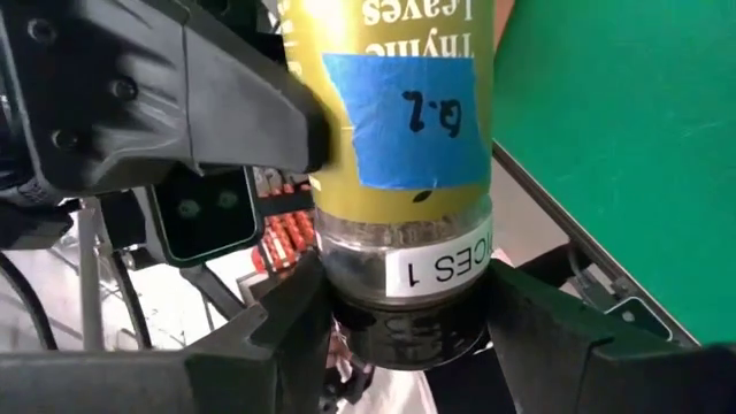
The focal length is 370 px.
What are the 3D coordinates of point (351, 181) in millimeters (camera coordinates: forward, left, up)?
(76, 5, 6)

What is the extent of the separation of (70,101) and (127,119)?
0.013 metres

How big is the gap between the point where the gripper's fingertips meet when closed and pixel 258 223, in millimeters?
103

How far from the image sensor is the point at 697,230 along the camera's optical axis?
280mm

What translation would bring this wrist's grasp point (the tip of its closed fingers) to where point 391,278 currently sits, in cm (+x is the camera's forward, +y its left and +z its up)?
(-2.8, 0.7, 0.3)

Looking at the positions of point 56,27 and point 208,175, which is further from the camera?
point 208,175

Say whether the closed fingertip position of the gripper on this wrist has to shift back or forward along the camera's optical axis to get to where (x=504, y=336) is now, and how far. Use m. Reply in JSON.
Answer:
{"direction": "back", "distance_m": 0.018}

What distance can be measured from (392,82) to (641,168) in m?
0.319

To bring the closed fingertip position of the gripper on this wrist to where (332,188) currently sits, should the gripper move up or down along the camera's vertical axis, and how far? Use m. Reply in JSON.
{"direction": "up", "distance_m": 0.023}

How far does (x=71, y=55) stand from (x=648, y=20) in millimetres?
326

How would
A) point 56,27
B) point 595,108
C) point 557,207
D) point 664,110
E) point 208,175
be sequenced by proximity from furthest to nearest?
point 557,207 > point 595,108 > point 664,110 > point 208,175 > point 56,27

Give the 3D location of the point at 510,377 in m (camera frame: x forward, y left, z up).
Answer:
(0.089, -0.033, -0.040)

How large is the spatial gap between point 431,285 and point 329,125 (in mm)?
40

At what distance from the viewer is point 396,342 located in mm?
87

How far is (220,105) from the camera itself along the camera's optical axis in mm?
81

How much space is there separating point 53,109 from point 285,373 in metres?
0.090

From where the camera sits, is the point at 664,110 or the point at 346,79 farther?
the point at 664,110

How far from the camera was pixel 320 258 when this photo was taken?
9.6 cm

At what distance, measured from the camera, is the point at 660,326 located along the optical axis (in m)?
0.321

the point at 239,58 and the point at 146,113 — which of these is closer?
the point at 239,58

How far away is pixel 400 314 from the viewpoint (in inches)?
3.30

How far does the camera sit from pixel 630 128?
0.297m

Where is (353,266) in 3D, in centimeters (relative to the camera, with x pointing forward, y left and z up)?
(8.3, 0.4, -1.3)

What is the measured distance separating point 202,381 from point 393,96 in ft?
0.173

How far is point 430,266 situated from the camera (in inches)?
3.17

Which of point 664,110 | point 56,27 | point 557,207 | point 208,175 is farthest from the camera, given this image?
point 557,207

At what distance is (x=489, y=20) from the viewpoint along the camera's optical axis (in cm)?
7.4
